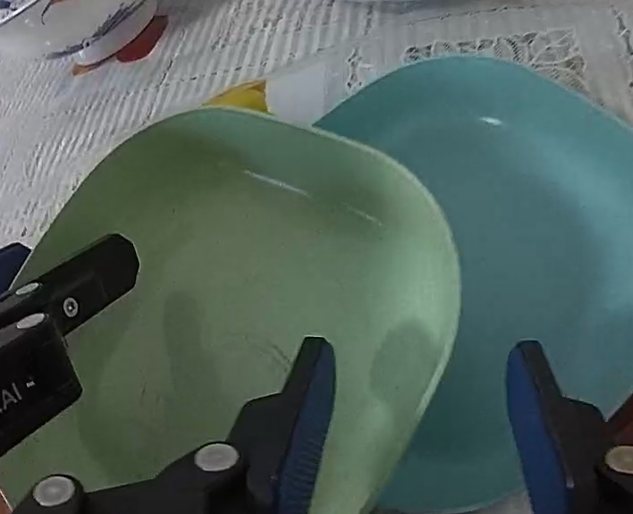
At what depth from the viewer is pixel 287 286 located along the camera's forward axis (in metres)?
0.162

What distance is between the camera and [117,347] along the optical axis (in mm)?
175

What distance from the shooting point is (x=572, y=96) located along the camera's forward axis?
168 mm

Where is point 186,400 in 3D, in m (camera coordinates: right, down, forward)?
(-0.041, 0.044, 0.162)

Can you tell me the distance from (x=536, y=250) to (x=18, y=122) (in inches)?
14.03

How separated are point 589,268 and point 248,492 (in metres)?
0.134

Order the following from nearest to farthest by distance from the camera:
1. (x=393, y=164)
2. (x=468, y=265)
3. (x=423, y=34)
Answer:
1. (x=393, y=164)
2. (x=468, y=265)
3. (x=423, y=34)

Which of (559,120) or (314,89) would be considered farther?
(314,89)

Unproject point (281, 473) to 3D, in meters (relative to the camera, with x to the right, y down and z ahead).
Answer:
(-0.006, 0.033, 0.079)

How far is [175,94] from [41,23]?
3.90 inches

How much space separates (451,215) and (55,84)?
1.027 ft

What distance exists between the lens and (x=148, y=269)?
0.182 metres

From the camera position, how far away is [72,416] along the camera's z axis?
16.6cm

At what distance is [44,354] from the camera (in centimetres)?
10.6

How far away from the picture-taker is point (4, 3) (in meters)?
0.344

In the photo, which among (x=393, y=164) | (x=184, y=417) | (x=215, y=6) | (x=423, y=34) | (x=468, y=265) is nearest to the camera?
(x=393, y=164)

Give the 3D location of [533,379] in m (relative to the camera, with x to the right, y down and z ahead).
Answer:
(0.039, 0.023, 0.094)

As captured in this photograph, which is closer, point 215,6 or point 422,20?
point 422,20

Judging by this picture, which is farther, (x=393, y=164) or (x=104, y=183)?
(x=104, y=183)

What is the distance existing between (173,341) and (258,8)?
0.738 feet

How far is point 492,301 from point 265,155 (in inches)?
3.39

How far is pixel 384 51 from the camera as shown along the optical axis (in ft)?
0.787

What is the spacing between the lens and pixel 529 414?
0.300 ft
